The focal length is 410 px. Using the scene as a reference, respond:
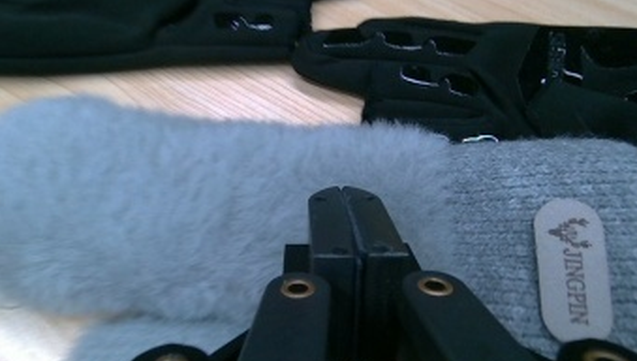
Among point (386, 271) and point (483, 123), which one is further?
point (483, 123)

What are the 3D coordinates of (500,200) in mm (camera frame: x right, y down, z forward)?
(51, 6, 117)

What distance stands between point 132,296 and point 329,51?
132mm

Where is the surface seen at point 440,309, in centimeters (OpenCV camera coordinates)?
(1.9, 2.0, 6.3)

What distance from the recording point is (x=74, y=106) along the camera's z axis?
13.8 cm

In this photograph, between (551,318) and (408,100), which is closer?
(551,318)

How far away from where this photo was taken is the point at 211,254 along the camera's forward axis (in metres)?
0.10

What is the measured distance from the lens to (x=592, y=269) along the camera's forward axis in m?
0.11

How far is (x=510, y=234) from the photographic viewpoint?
0.371ft

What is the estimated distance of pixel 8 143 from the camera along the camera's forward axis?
0.433 ft

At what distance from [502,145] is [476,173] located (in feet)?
0.05

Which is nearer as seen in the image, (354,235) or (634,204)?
(354,235)

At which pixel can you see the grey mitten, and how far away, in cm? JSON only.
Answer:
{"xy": [190, 211], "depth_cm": 12.2}

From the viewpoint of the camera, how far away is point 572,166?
0.12 m

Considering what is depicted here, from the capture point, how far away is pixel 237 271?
9.7cm

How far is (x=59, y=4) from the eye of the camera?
201 millimetres

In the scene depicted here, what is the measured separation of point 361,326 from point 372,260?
0.01m

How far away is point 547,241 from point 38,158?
0.15 metres
